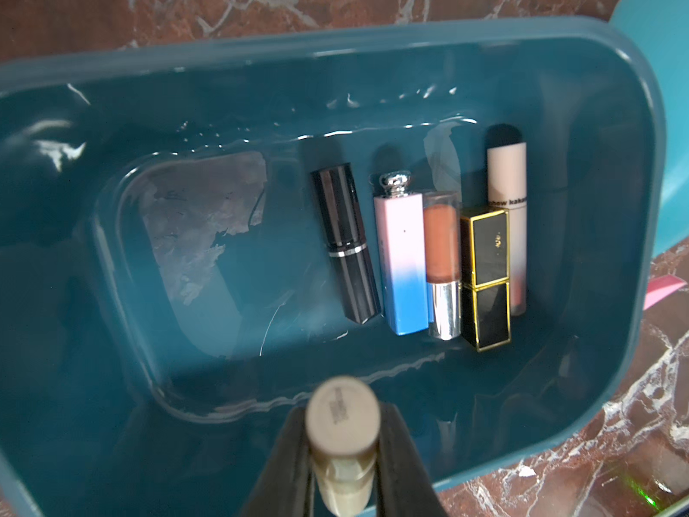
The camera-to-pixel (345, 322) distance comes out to 17 centimeters.
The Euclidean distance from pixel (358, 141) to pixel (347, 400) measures 11 centimeters.
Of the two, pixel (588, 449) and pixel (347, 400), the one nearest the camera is pixel (347, 400).
